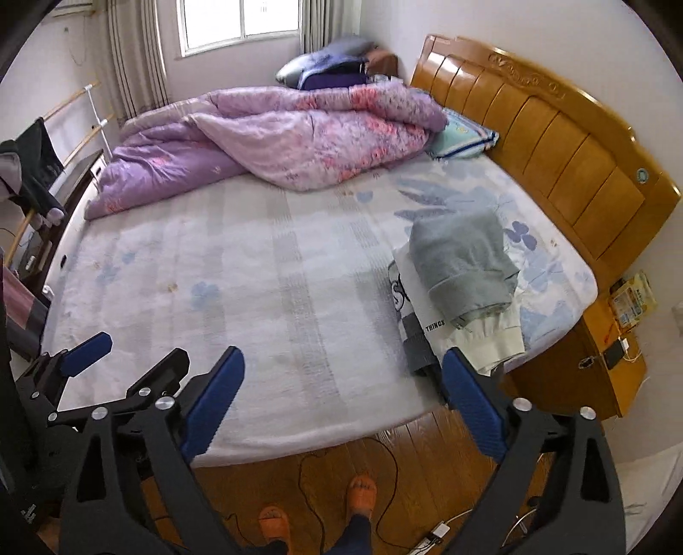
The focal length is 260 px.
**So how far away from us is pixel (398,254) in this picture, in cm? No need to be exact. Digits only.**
58

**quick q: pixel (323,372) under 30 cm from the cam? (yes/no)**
no

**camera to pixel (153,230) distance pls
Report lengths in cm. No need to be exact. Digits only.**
73

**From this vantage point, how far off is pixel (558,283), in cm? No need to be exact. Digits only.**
67

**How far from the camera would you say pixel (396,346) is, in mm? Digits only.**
557

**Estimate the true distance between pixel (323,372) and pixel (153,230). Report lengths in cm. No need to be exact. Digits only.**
73

